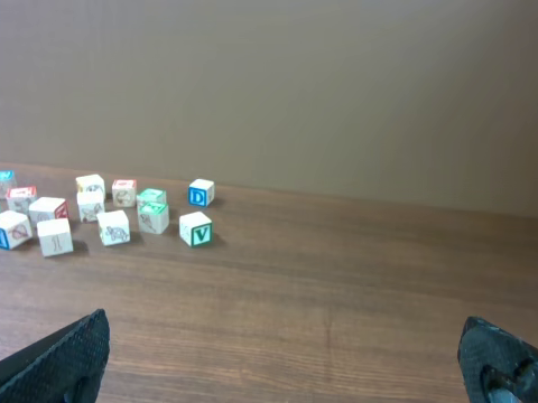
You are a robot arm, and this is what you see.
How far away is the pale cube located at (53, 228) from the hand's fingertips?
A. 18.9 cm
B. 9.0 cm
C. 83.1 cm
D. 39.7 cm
D
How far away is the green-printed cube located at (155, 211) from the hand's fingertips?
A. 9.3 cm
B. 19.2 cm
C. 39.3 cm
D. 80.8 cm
C
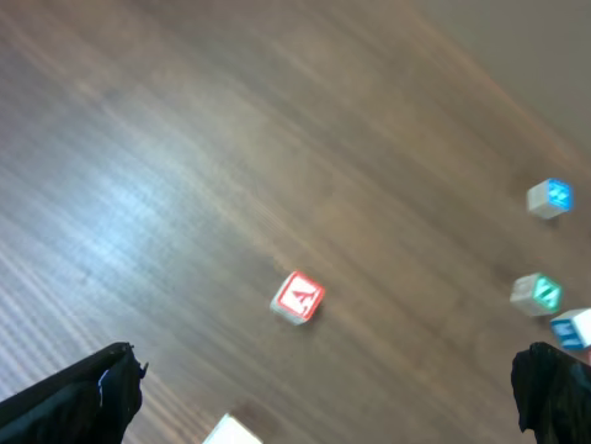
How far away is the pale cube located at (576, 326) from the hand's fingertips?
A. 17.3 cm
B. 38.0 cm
B
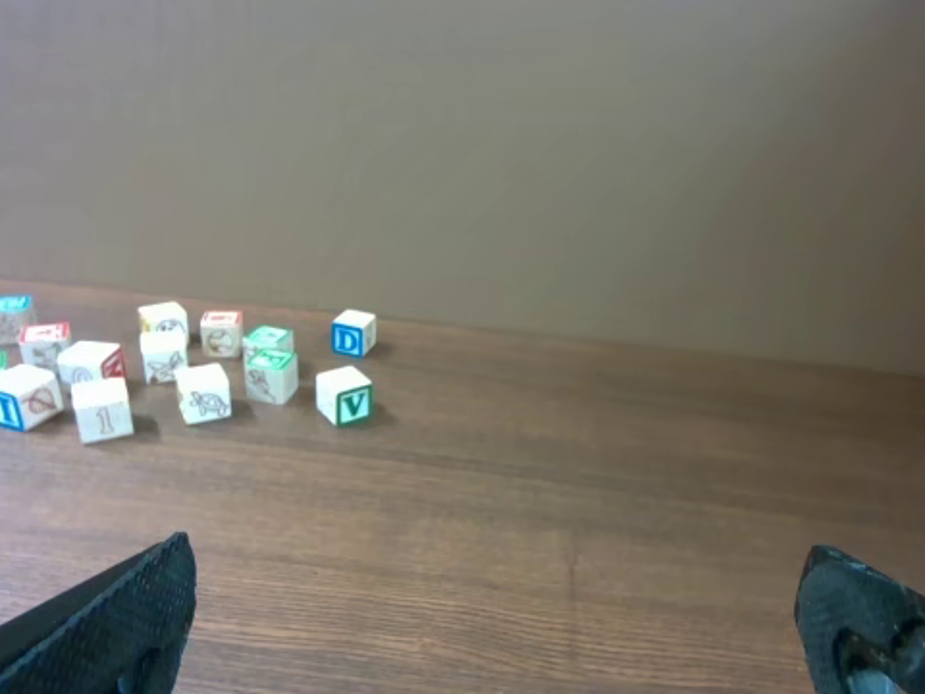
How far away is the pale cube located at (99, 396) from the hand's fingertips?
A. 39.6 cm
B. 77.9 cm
A
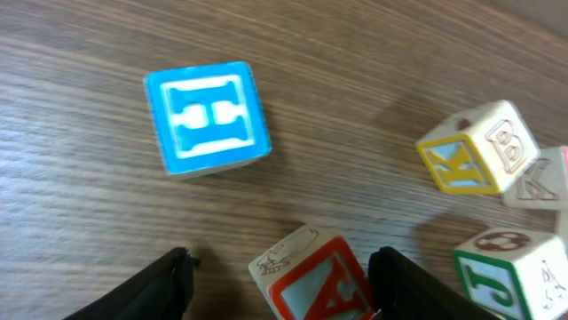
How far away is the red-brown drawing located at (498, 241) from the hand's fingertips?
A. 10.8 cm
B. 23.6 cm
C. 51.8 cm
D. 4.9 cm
A
